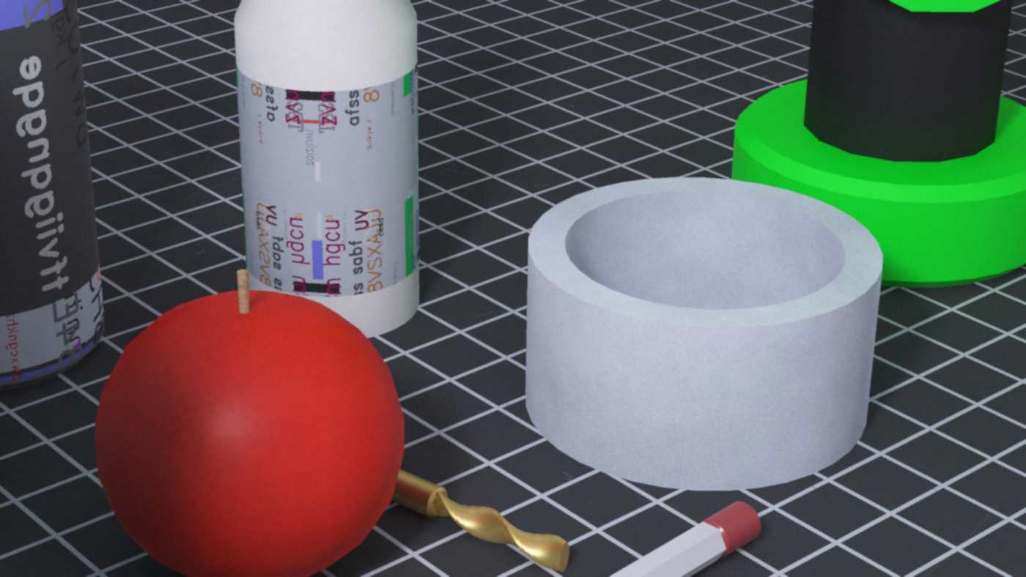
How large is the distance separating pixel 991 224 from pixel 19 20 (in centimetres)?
29.9

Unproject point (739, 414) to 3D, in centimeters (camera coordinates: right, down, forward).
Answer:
(5.8, 3.2, 51.5)

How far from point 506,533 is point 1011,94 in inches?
15.04

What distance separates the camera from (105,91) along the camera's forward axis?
78.1 cm

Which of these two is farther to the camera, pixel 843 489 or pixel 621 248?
pixel 621 248

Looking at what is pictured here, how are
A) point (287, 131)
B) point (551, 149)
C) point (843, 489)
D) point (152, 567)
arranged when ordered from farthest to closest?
point (551, 149), point (287, 131), point (843, 489), point (152, 567)

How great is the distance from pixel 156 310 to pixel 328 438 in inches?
7.02

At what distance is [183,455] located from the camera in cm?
44.5

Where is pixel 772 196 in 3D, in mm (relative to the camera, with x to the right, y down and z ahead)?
(75, -26, 577)

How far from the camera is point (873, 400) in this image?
1.867 feet

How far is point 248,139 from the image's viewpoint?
0.581 meters

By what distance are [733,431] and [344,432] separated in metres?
0.114

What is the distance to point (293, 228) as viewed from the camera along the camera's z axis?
1.908 ft

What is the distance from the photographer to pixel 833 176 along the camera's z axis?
62.6 centimetres

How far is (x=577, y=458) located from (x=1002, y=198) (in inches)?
6.91

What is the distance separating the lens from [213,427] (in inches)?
17.50

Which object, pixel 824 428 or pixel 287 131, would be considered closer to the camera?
pixel 824 428

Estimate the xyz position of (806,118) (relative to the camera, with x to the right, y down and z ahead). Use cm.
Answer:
(9.6, -5.6, 66.0)

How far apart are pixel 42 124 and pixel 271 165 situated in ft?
0.224

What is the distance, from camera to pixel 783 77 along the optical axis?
0.804 metres

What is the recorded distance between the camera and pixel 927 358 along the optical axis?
59.2 cm

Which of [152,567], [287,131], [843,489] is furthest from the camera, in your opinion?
[287,131]

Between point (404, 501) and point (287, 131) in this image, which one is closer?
point (404, 501)
